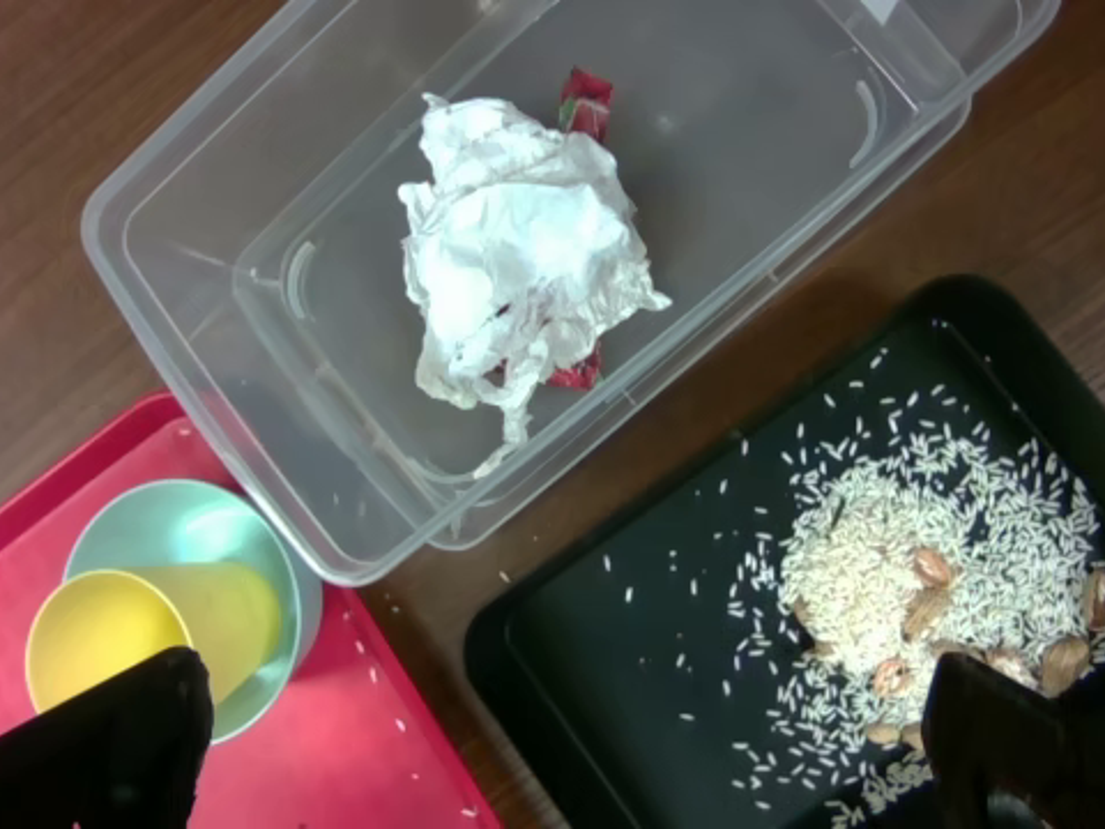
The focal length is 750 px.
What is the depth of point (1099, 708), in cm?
30.9
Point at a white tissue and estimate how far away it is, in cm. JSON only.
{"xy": [523, 245], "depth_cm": 31.2}
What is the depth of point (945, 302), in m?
0.32
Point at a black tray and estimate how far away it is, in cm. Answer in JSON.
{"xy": [585, 689], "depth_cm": 34.9}
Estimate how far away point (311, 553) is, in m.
0.26
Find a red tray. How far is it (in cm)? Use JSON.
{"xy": [346, 761], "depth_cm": 36.4}
